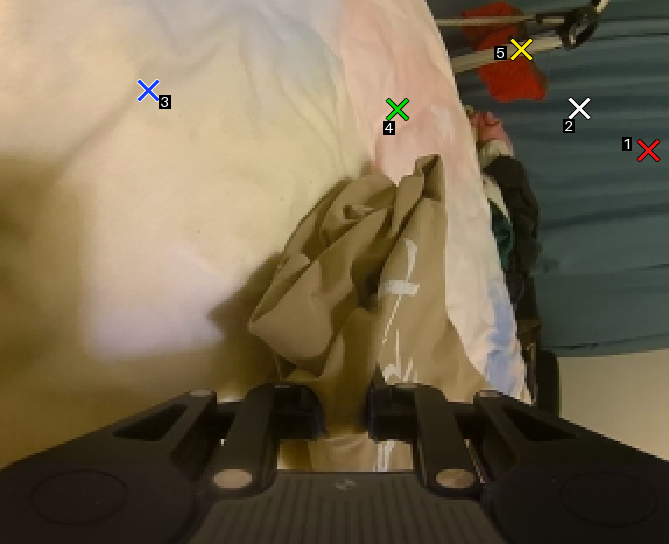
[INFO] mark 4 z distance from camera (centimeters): 31.8
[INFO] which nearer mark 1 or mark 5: mark 5
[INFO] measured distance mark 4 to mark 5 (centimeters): 83.4
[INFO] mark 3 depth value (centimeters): 11.2
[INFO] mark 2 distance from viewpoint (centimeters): 125.4
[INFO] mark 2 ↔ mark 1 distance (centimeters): 39.1
